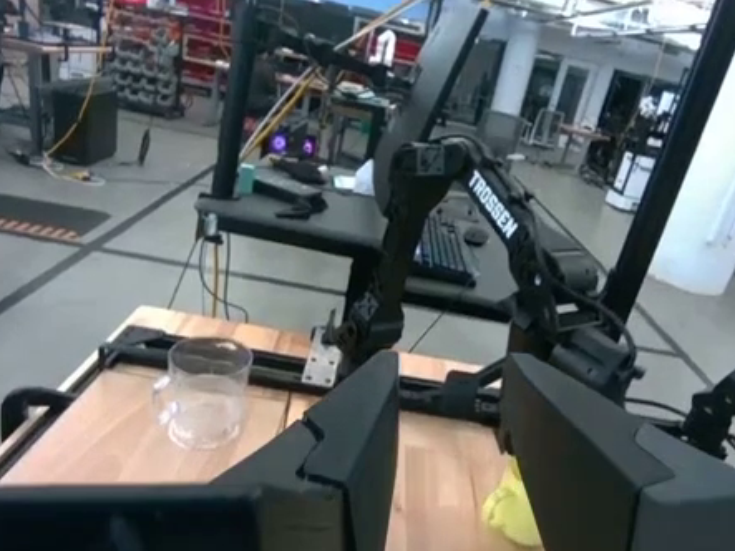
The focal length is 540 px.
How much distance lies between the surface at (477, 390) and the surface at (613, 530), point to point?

82.8 cm.

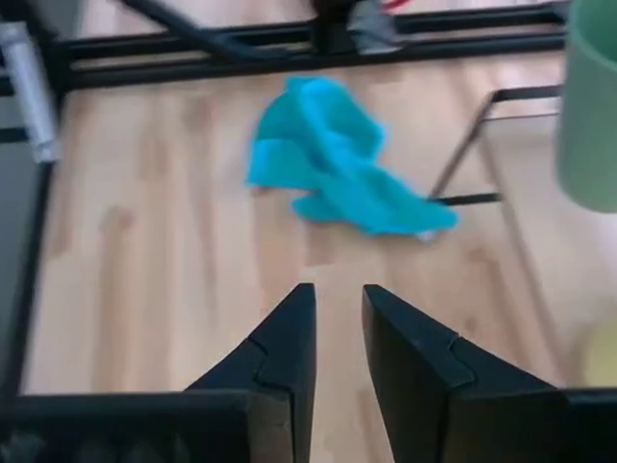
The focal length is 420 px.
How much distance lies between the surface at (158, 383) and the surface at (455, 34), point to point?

59.5 cm.

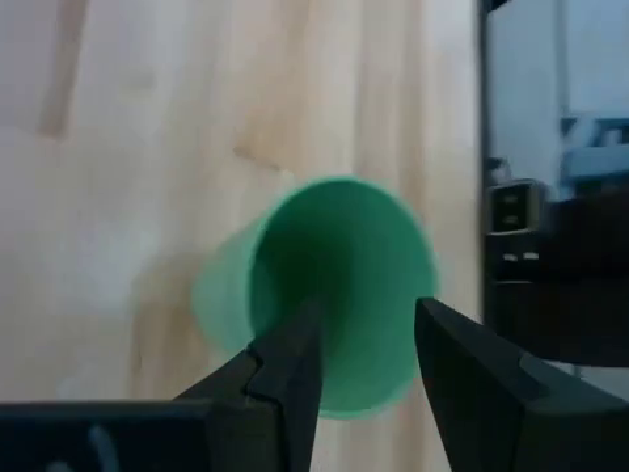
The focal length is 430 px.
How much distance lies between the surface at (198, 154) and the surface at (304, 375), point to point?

21.9 cm.

